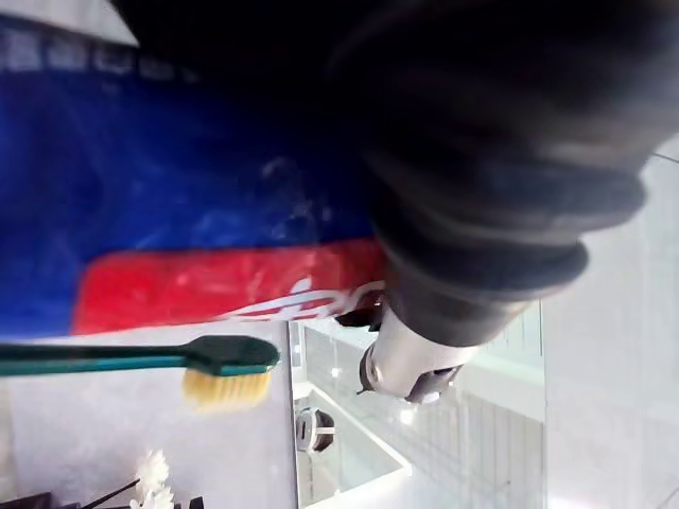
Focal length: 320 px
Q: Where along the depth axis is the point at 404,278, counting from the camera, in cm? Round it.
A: approx. 7 centimetres
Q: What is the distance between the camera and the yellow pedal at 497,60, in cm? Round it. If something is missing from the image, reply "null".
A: null
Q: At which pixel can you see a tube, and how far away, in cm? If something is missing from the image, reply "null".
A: 212,285, 6 centimetres
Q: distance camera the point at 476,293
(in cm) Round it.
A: approx. 6 centimetres
